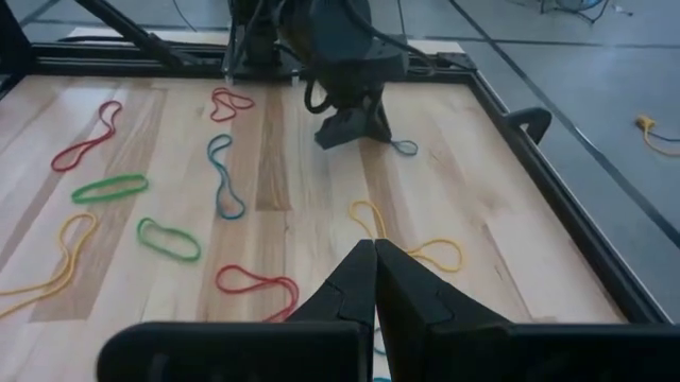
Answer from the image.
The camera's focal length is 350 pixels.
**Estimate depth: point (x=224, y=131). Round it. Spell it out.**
forty-eight centimetres

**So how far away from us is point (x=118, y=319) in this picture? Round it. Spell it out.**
twenty-nine centimetres

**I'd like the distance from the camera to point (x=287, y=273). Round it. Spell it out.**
thirty-three centimetres

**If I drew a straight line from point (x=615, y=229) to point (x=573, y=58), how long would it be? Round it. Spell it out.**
one hundred ninety-three centimetres

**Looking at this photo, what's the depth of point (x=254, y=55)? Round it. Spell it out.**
fifty-six centimetres

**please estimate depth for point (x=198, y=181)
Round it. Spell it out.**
forty-one centimetres

